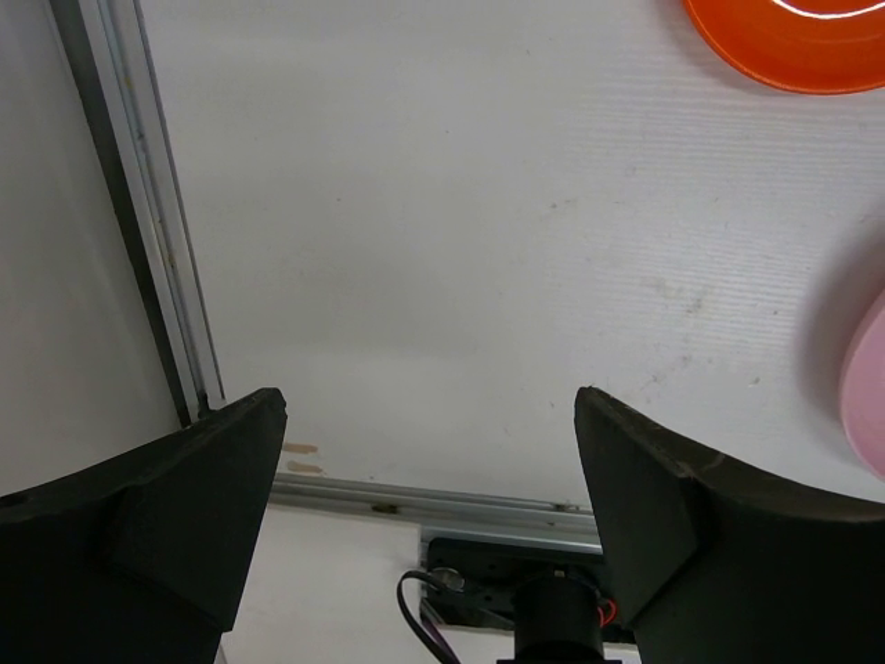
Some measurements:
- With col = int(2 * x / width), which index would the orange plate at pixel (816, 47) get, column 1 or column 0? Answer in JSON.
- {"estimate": "column 1"}
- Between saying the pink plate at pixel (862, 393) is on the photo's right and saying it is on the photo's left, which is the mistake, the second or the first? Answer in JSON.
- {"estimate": "the second"}
